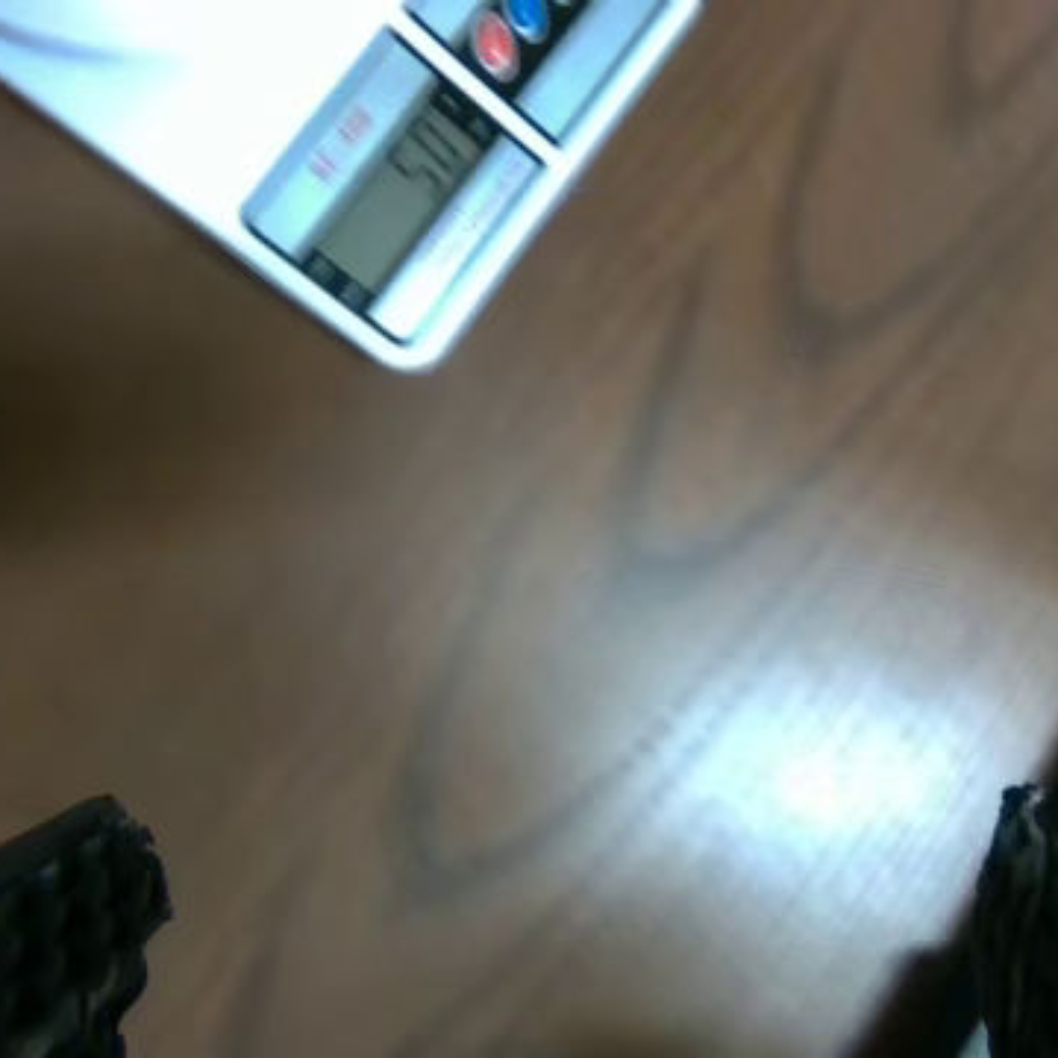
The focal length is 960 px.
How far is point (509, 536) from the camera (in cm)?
28.6
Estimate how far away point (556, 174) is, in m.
0.273
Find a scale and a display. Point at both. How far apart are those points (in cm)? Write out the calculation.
Scale: at (365, 133), depth ≈ 25.7 cm
Display: at (436, 151), depth ≈ 26.3 cm
Offset across the image ≈ 1.8 cm
Depth offset = 26.3 − 25.7 = 0.6 cm
Straight-line distance = √(offset across the image² + depth offset²) = √(1.8² + 0.6²) = 1.9 cm
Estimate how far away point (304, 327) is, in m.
0.273
